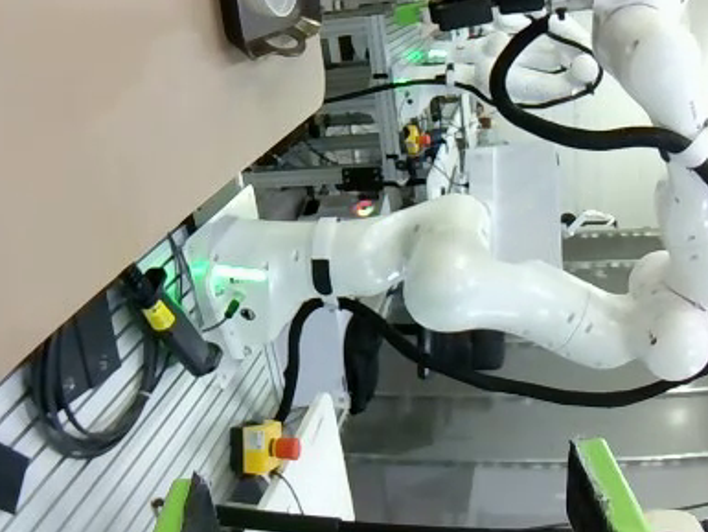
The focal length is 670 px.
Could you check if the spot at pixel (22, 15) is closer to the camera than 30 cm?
No.
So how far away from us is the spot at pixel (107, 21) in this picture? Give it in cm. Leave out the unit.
57.8
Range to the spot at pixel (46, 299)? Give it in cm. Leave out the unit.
49.5
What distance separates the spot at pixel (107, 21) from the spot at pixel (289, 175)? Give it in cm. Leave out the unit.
173.9
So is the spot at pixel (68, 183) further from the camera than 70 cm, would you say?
No.
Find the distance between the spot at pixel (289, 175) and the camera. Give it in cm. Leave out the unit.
231.6
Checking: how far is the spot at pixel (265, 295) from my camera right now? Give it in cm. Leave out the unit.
86.5
